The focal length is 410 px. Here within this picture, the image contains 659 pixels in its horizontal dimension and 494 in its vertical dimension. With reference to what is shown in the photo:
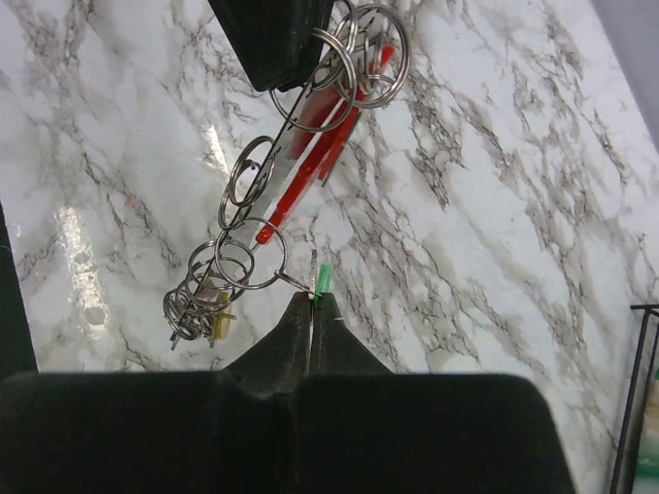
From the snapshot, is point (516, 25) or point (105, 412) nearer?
point (105, 412)

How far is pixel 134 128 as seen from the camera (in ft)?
1.159

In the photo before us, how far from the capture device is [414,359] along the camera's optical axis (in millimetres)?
373

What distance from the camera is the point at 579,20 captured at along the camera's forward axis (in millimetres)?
525

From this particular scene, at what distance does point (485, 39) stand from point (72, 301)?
50.9 cm

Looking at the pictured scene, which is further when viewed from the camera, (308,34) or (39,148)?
(39,148)

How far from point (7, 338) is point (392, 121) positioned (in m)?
0.385

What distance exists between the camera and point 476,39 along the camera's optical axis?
473 mm

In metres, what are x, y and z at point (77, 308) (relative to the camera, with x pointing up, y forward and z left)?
(-0.046, 0.314, 0.200)

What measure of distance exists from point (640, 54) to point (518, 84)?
183mm

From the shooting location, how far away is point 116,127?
0.350 m

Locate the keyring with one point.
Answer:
(321,144)

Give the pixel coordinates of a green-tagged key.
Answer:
(324, 278)

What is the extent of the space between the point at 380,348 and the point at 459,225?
0.151 metres

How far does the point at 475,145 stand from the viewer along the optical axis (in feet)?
1.445

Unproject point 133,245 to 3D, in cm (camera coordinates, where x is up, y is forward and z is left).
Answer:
(0.3, 33.4, 16.5)

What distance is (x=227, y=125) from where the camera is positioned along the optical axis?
375 mm

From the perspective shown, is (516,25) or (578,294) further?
(516,25)

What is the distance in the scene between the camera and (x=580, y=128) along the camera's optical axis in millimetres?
485
